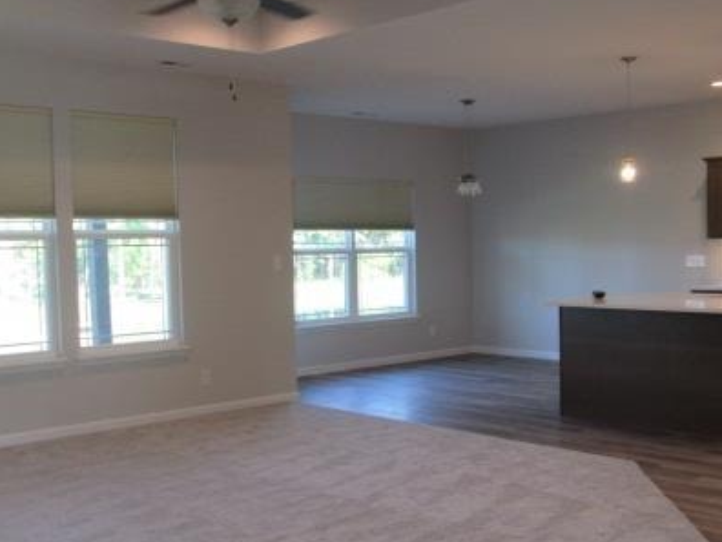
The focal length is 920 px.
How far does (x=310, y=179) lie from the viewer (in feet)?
31.1

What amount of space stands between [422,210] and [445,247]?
1.92ft

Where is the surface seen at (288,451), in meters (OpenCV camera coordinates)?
(-0.46, 1.16, 5.89)

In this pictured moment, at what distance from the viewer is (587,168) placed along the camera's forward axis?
9825 mm

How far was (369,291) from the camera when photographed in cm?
1017

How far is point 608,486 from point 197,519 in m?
2.16

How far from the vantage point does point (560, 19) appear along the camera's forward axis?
5565 mm

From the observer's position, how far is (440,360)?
34.1ft

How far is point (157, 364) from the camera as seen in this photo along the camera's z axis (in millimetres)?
7121

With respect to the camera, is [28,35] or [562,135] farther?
[562,135]

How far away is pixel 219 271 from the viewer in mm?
7473

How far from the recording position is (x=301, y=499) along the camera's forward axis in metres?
4.80

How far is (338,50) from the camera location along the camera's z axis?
645cm

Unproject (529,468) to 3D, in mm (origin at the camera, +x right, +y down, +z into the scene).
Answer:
(987, 1152, 5292)

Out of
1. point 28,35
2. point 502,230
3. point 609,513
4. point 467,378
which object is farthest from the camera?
point 502,230

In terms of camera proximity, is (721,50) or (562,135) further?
(562,135)

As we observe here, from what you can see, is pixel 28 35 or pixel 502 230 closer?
pixel 28 35

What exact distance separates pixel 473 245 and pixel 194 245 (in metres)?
4.65

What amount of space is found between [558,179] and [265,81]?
390cm

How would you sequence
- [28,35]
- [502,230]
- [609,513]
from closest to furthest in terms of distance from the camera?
[609,513], [28,35], [502,230]

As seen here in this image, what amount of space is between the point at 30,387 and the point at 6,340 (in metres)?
0.36

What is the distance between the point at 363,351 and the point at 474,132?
9.92 ft

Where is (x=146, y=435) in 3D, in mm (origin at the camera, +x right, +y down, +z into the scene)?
(-1523, 1170, 6569)
